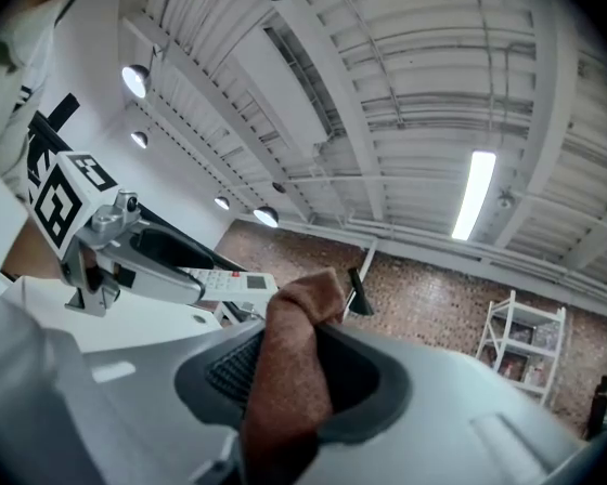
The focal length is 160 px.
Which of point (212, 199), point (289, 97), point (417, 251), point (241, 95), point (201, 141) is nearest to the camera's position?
point (289, 97)

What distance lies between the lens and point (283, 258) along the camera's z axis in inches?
160.86

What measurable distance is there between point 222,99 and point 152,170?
3812mm

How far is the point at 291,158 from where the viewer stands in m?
2.851

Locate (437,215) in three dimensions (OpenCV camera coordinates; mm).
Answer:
(2156, -426, 2220)

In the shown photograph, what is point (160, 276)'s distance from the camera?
106 millimetres

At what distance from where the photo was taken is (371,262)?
2.925 m

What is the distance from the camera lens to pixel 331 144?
7.072 feet

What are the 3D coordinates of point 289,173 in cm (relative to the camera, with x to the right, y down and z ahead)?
(-27.7, -145.9, 329.4)

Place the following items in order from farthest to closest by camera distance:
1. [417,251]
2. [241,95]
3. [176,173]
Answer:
[176,173]
[417,251]
[241,95]

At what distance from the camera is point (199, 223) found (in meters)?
5.205

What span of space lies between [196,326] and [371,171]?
88.93 inches

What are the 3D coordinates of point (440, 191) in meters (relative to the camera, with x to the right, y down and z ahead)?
(1.888, -0.703, 1.835)

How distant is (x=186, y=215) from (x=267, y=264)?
3445 mm

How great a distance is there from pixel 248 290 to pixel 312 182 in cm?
326.5

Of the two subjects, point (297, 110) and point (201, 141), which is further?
point (201, 141)

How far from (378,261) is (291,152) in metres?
2.532

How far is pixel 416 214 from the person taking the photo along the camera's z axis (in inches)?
97.48

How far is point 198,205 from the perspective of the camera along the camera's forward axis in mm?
5043

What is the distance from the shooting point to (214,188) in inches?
208.17

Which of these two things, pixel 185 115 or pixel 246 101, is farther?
pixel 185 115

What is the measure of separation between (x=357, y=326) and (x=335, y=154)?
8.991 feet

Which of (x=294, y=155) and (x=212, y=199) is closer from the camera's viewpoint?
(x=294, y=155)
